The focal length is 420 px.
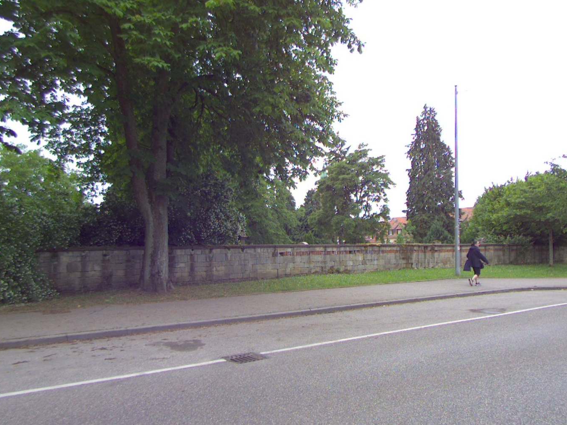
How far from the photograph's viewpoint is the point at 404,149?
59272 mm

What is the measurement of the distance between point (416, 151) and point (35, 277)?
53229 mm

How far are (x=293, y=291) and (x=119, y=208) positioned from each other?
702 centimetres

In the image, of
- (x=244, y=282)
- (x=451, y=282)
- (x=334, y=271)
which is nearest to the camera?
(x=244, y=282)

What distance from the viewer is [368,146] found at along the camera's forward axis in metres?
56.5

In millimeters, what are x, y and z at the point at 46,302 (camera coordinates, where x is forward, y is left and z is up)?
(9684, 5682, -2072)

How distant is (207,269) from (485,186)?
27.6 meters

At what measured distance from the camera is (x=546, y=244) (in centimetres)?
2622

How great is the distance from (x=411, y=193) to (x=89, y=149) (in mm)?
47566

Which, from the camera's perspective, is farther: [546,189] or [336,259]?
[546,189]

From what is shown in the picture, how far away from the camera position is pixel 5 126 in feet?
32.9

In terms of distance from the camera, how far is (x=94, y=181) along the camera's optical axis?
17.0 m

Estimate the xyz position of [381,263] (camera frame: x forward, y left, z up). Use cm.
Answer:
(2057, -480, -241)

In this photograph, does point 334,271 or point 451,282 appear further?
point 334,271

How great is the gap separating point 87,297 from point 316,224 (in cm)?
4973

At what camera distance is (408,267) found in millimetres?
20468

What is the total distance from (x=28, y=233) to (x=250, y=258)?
7541 mm

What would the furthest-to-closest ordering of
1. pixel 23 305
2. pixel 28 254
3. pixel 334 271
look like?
pixel 334 271 → pixel 28 254 → pixel 23 305

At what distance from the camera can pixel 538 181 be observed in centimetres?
2594

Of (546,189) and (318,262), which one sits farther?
(546,189)

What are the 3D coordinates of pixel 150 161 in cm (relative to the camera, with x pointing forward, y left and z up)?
(1253, 404, 149)

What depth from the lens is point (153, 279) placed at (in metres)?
12.0

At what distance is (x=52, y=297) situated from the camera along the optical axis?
416 inches
